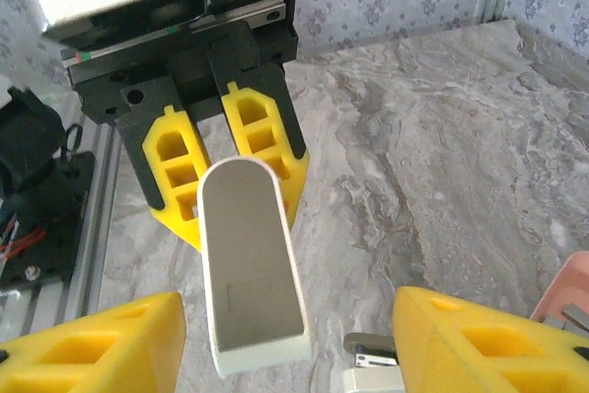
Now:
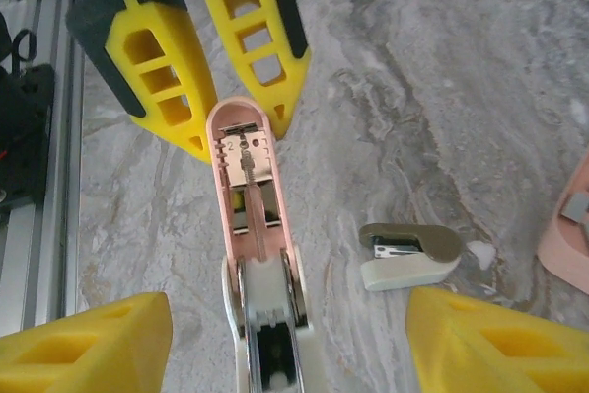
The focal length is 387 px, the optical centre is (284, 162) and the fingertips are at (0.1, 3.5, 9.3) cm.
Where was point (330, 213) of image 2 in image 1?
[320, 316]
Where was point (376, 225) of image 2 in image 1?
[359, 334]
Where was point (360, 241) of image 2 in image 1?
[344, 347]
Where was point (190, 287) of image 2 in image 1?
[189, 378]
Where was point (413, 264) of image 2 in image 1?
[390, 376]
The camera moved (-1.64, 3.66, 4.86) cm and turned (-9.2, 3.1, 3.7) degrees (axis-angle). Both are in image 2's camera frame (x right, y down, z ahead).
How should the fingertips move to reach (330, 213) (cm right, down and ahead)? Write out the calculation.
Match in image 1: (320, 316)
Lens distortion: small
With the camera's turn undone = (320, 316) rotated by (9.2, -3.1, -3.7) degrees = (305, 246)
Parallax in y = 246 − 213 = 33 px
Pixels from centre = 246 − 162 = 84 px
Depth = (focal length × move down − pixels from centre × move ahead) / parallax = (387 × 3.66 − 84 × 4.86) / 33 = (1416.42 − 408.24) / 33 = 1008.18 / 33 = 30.6 cm
Right of the camera = (x − centre x) × depth / focal length = (330 − 284) × 30.6 / 387 = 3.6 cm
Down from the camera = (y − centre y) × depth / focal length = (213 − 162) × 30.6 / 387 = 4.0 cm
Offset = (right, down, depth) − fingertips = (3.6, 4.0, 30.6) − (0.1, 3.5, 9.3) = (3.5, 0.5, 21.3) cm
Between the fingers? no
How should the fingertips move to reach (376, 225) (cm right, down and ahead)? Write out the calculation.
Match in image 1: (359, 334)
Lens distortion: small
With the camera's turn undone = (359, 334) rotated by (9.2, -3.1, -3.7) degrees = (342, 259)
Parallax in x = 342 − 376 = -34 px
Pixels from centre = 342 − 284 = 58 px
Depth = (focal length × move right − pixels from centre × move ahead) / parallax = (387 × (-1.64) − 58 × 4.86) / (-34) = (-634.68 − 281.88) / (-34) = -916.56 / (-34) = 27.0 cm
Right of the camera = (x − centre x) × depth / focal length = (376 − 284) × 27.0 / 387 = 6.4 cm
Down from the camera = (y − centre y) × depth / focal length = (225 − 162) × 27.0 / 387 = 4.4 cm
Offset = (right, down, depth) − fingertips = (6.4, 4.4, 27.0) − (0.1, 3.5, 9.3) = (6.3, 0.9, 17.7) cm
Between the fingers? no
